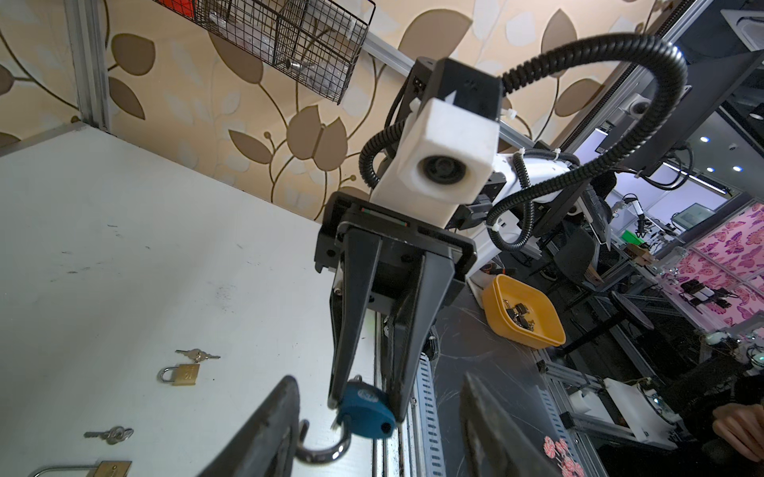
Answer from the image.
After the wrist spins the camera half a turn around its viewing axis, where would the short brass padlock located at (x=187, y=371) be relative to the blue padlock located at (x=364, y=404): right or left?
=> right
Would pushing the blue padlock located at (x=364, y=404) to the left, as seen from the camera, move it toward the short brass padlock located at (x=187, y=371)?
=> yes
